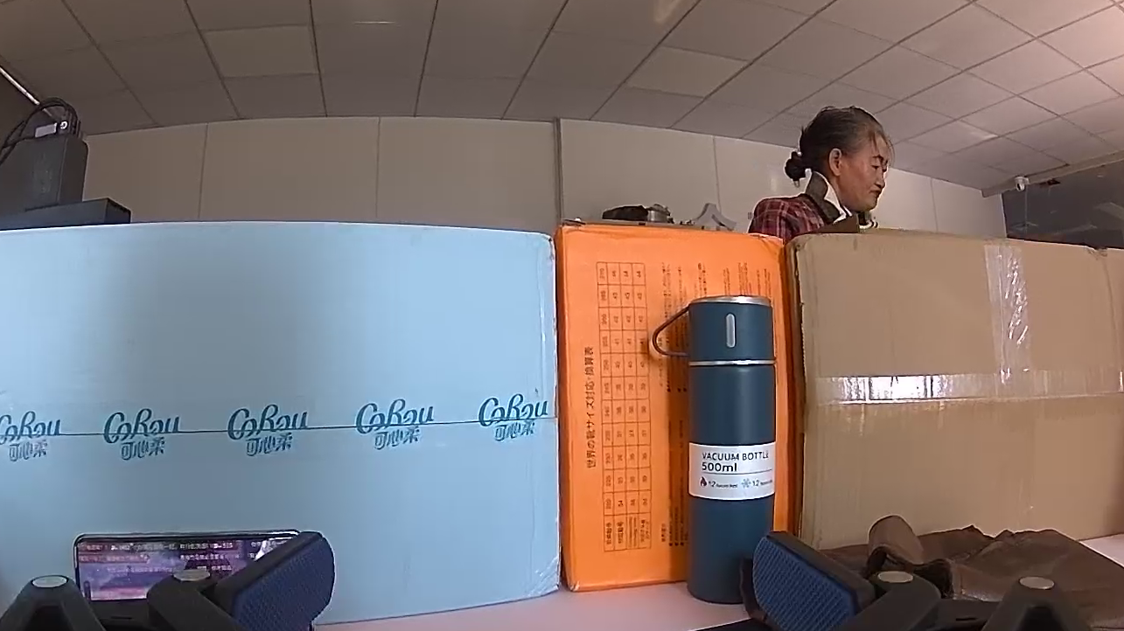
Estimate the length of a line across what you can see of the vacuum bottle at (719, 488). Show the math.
Physical span ≈ 22.2 cm
Opposite edges: (711, 297), (725, 602)
Span in the image = √((725 - 711)² + (602 - 297)²) = 305 px
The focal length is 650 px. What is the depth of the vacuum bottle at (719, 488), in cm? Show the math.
Distance = focal length × physical span / span in the image = 650 × 22.2 / 305 = 47.3 cm
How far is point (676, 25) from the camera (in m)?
3.125
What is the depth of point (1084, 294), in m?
0.458
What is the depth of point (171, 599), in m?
0.079
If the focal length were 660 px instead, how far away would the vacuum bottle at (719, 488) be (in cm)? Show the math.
Distance = focal length × physical span / span in the image = 660 × 22.2 / 305 = 48.0 cm
